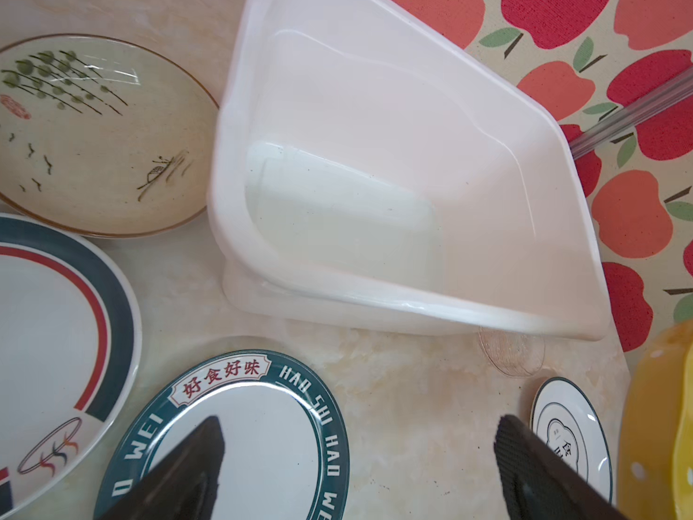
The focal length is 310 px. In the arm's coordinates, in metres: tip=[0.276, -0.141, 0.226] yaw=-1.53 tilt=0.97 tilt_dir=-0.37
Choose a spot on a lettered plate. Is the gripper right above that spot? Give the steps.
Lettered plate: at (30, 317)
Going straight down, the gripper lands at: (235, 403)
Error right in the picture ≈ -0.144 m
Error up in the picture ≈ 0.053 m
Picture right, in the arm's axes = (cos(yaw), sin(yaw)) = (cos(-1.53), sin(-1.53)) = (0.041, -0.999)
Picture up, in the arm's axes = (-sin(yaw), cos(yaw)) = (0.999, 0.041)
Move = error right × picture right + error up × picture up = -0.144 × (0.041, -0.999) + 0.053 × (0.999, 0.041) = (0.047, 0.146) m
Goal = tip + move = (0.276, -0.141) + (0.047, 0.146) = (0.323, 0.005) m
Length of the move = √(0.047² + 0.146²) = 0.153 m
Lined up (within 0.02 m)? 0.153 ≥ 0.02, so no
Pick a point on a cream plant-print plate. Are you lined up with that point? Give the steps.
Cream plant-print plate: at (86, 122)
Going straight down, the gripper lands at: (235, 403)
Error right in the picture ≈ -0.155 m
Error up in the picture ≈ 0.209 m
Picture right, in the arm's axes = (cos(yaw), sin(yaw)) = (cos(-1.53), sin(-1.53)) = (0.041, -0.999)
Picture up, in the arm's axes = (-sin(yaw), cos(yaw)) = (0.999, 0.041)
Move = error right × picture right + error up × picture up = -0.155 × (0.041, -0.999) + 0.209 × (0.999, 0.041) = (0.202, 0.163) m
Goal = tip + move = (0.276, -0.141) + (0.202, 0.163) = (0.478, 0.022) m
Length of the move = √(0.202² + 0.163²) = 0.260 m
Lined up (within 0.02 m)? 0.260 ≥ 0.02, so no
